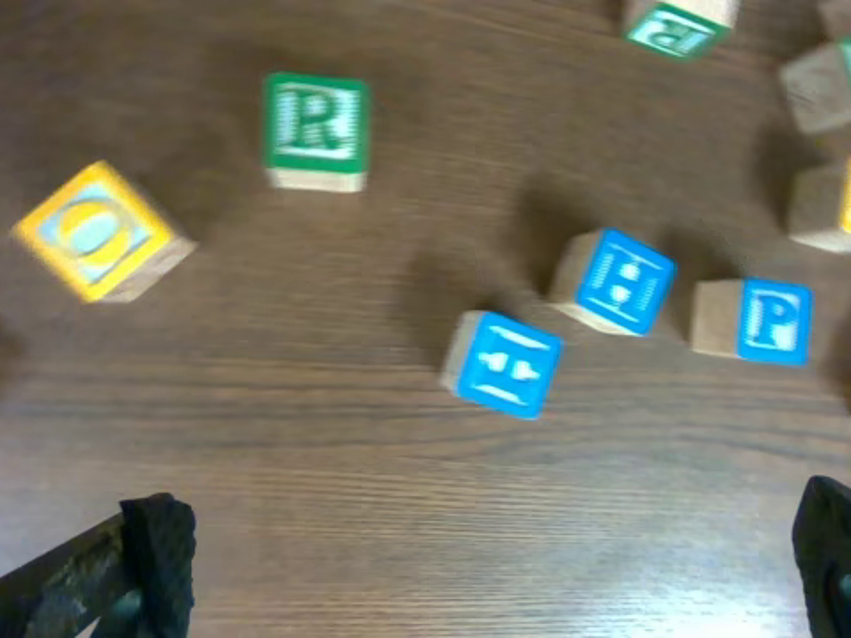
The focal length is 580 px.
Input: What lateral offset do the fingertips have to make up to be aligned with the cube near [98, 233] in centimetres? No need to be exact.
Output: left by 11
